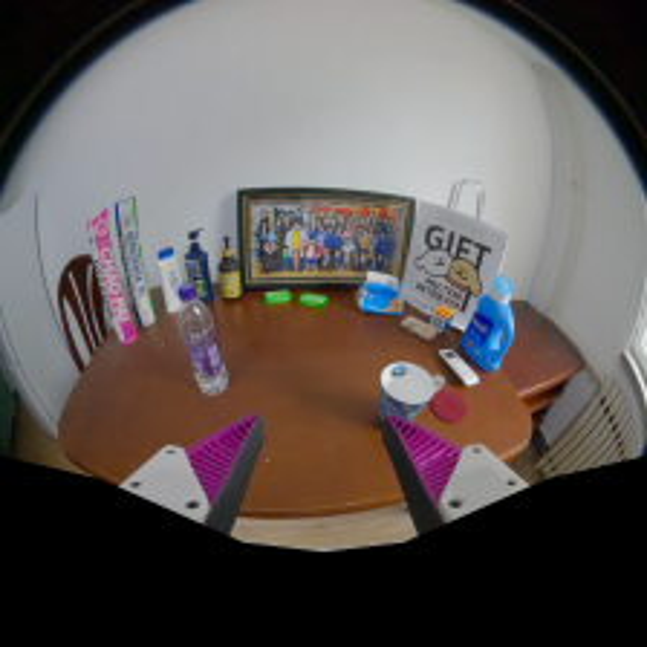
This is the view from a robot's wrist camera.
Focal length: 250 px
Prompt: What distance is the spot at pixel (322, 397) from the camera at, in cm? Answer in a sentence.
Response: The spot at pixel (322, 397) sits 49 cm from the camera.

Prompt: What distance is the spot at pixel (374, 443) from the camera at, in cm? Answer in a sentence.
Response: The spot at pixel (374, 443) sits 40 cm from the camera.

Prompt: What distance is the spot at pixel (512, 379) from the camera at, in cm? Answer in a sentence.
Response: The spot at pixel (512, 379) sits 61 cm from the camera.

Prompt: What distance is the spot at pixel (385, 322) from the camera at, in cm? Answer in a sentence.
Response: The spot at pixel (385, 322) sits 73 cm from the camera.

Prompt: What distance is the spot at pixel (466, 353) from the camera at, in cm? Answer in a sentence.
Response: The spot at pixel (466, 353) sits 62 cm from the camera.

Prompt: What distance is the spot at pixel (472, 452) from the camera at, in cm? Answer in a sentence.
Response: The spot at pixel (472, 452) sits 9 cm from the camera.

